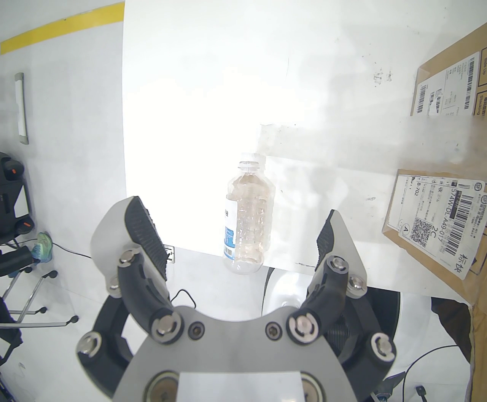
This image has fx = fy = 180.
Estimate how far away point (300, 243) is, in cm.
30.6
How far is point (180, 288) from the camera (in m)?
1.109
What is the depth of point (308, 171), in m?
0.276
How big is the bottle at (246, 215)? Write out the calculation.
True span ~ 18.2 cm
Opposite edges: (243, 274), (250, 153)
Span in the image = sqrt((250 - 243)**2 + (274 - 153)**2) = 121 px
